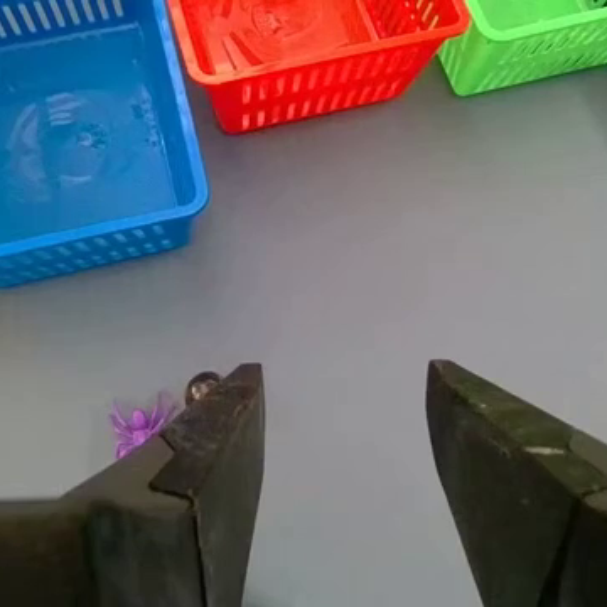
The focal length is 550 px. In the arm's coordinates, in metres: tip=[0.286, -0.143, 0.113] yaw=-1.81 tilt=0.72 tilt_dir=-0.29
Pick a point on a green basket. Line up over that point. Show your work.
Green basket: at (535, 39)
Going straight down, the gripper lands at: (304, 454)
Error right in the picture ≈ 0.093 m
Error up in the picture ≈ 0.160 m
Picture right, in the arm's axes = (cos(yaw), sin(yaw)) = (cos(-1.81), sin(-1.81)) = (-0.237, -0.972)
Picture up, in the arm's axes = (-sin(yaw), cos(yaw)) = (0.972, -0.237)
Move = error right × picture right + error up × picture up = 0.093 × (-0.237, -0.972) + 0.160 × (0.972, -0.237) = (0.133, -0.128) m
Goal = tip + move = (0.286, -0.143) + (0.133, -0.128) = (0.419, -0.271) m
Distance to move = √(0.133² + (-0.128)²) = 0.185 m
Already lined up (within 0.02 m)? 0.185 ≥ 0.02, so no
